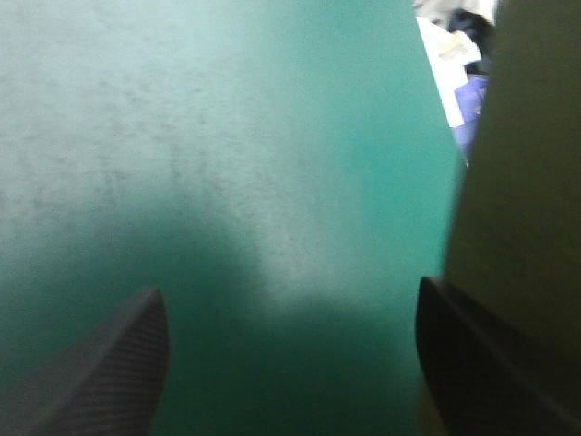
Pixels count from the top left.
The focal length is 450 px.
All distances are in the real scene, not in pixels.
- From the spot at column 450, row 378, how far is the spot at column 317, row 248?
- About 322 mm apart.
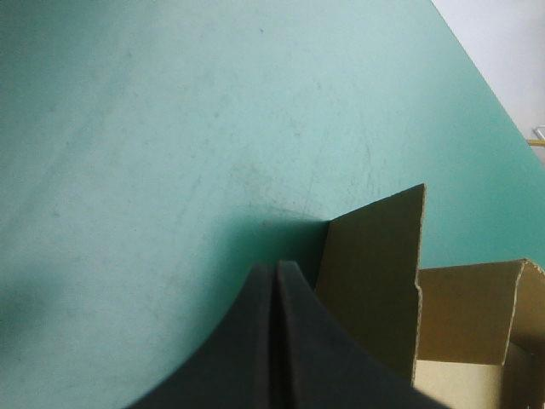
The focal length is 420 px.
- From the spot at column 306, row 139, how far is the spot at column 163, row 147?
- About 123 mm apart.
